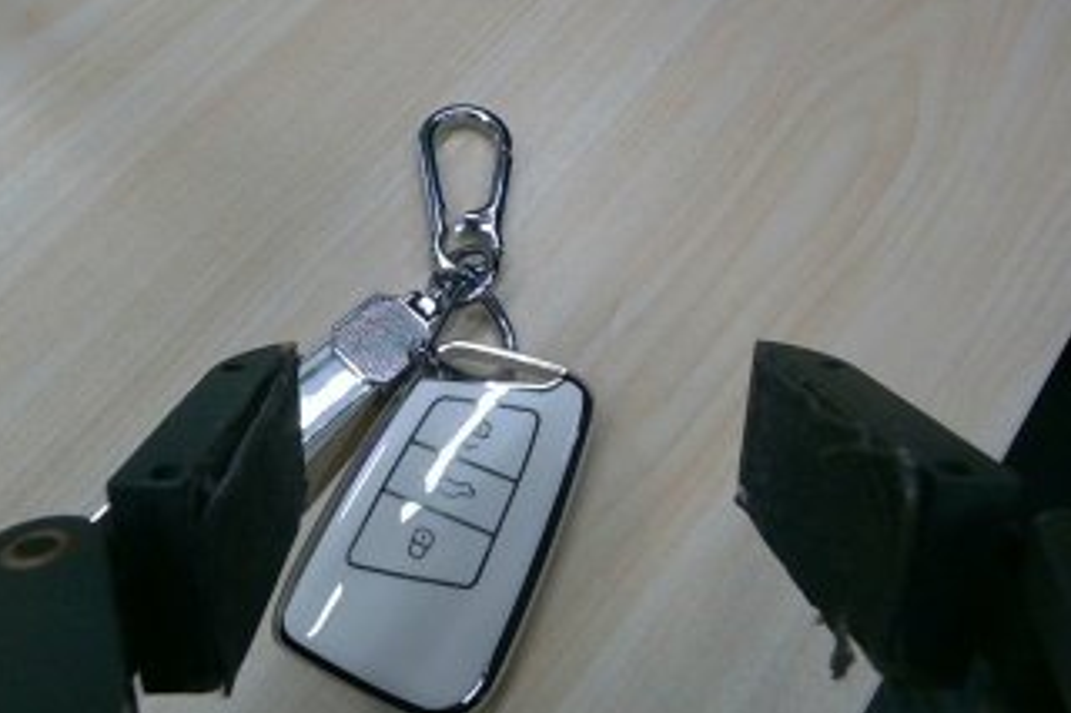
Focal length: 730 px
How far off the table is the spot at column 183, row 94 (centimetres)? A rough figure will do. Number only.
0
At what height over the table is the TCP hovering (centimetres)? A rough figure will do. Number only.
4
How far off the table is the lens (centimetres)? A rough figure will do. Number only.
15
